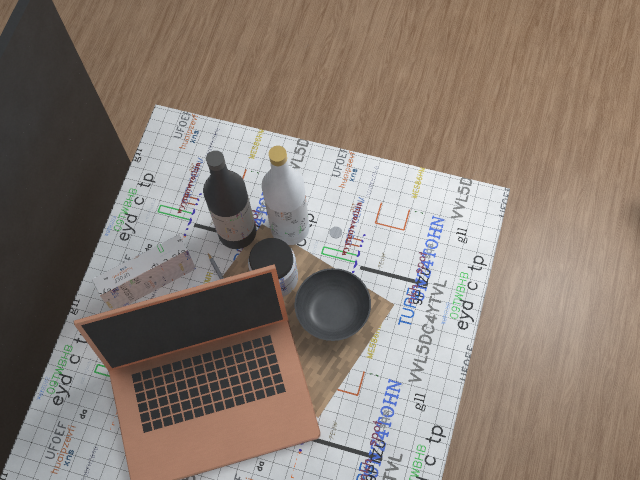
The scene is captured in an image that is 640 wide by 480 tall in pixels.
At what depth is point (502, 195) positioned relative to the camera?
179.8cm

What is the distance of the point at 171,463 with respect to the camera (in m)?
1.60

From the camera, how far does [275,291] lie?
158.9 centimetres

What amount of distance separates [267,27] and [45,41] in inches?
44.69

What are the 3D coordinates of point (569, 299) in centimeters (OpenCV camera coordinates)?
(64.6, 15.4, 236.4)

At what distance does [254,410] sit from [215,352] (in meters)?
0.13

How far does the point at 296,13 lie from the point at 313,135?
0.42m

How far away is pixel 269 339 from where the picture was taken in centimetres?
168.6

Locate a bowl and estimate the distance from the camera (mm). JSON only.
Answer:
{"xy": [332, 304], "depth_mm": 1718}

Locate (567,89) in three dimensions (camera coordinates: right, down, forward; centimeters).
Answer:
(70.7, -43.0, 261.2)

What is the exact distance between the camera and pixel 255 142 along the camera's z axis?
1.87m

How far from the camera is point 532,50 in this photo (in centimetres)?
266.8

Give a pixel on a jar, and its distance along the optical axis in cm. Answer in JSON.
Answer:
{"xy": [277, 256], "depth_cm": 165.4}

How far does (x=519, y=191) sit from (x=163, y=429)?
1281 millimetres

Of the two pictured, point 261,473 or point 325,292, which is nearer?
point 261,473

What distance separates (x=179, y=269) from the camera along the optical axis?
5.659ft

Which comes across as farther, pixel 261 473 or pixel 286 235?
pixel 286 235

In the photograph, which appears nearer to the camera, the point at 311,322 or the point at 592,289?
the point at 311,322

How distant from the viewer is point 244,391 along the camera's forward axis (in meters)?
1.65
